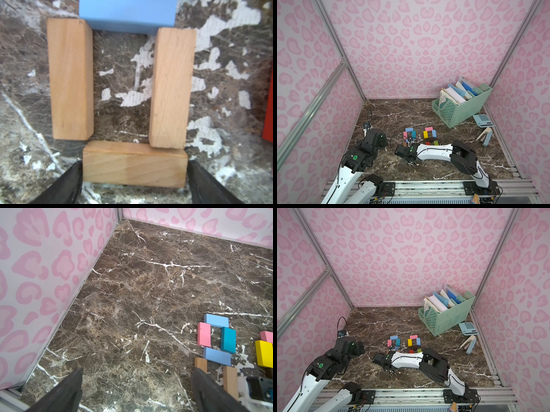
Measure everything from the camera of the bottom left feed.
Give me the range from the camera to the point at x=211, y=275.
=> It's roughly 40.2 centimeters from the lens.
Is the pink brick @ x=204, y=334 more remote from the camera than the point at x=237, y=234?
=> no
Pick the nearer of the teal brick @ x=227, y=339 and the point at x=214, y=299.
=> It looks like the teal brick @ x=227, y=339 is nearer.
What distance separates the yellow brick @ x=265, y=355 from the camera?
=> The camera is 28.9 centimeters from the yellow brick @ x=265, y=355.
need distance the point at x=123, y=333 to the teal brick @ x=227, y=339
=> The distance is about 28.6 centimeters.
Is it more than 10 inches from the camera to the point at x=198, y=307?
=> yes
